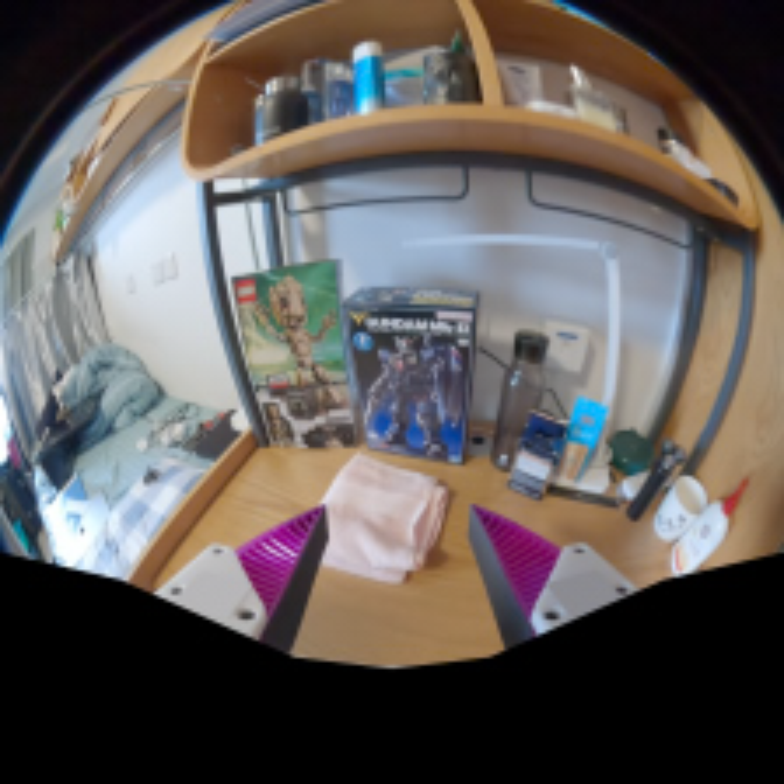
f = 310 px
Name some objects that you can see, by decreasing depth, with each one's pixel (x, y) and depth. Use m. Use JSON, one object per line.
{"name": "Gundam model kit box", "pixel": [288, 316], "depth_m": 0.493}
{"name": "white desk lamp", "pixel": [593, 481], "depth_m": 0.454}
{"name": "Gundam model kit box", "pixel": [411, 348], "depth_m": 0.445}
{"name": "dark transparent water bottle", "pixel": [523, 386], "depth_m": 0.444}
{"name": "pink folded cloth", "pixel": [383, 519], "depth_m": 0.428}

